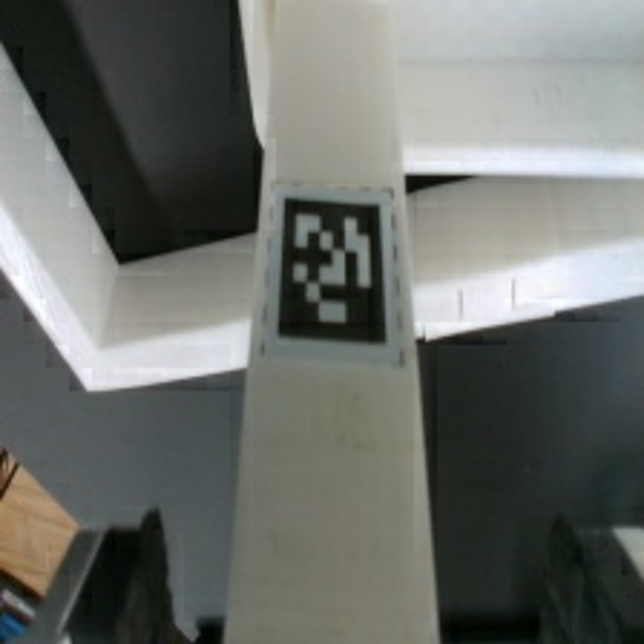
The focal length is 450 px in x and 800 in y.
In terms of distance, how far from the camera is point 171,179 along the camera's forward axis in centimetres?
20.6

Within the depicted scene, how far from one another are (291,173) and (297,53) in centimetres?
2.4

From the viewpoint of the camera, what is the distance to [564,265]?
6.76 inches

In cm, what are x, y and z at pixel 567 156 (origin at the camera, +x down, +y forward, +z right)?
(-3.0, 15.1, 8.0)

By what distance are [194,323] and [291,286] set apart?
133 millimetres

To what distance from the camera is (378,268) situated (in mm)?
91

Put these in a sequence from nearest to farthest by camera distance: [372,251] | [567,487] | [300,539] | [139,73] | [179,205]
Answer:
[300,539] < [372,251] < [139,73] < [179,205] < [567,487]

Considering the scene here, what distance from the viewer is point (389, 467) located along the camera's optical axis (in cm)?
7.7

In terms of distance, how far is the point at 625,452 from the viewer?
11.43 inches

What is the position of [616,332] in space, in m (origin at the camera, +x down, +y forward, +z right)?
(0.004, 0.235, 0.150)

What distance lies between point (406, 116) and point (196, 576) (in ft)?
1.253

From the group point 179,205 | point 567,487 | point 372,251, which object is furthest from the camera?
point 567,487

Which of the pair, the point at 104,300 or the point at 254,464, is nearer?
the point at 254,464

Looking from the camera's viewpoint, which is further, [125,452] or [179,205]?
[125,452]

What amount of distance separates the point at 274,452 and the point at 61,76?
0.521 ft

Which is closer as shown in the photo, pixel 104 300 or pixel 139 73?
pixel 139 73

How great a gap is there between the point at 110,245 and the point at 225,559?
0.246m

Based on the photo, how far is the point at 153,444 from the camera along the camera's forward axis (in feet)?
1.071

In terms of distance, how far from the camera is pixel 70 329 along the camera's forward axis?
0.210 m

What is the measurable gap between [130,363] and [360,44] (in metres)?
0.158

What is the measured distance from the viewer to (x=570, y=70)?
163mm

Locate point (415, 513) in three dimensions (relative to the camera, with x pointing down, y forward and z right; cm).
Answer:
(1.8, 7.4, 1.4)

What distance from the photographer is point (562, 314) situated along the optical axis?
232mm
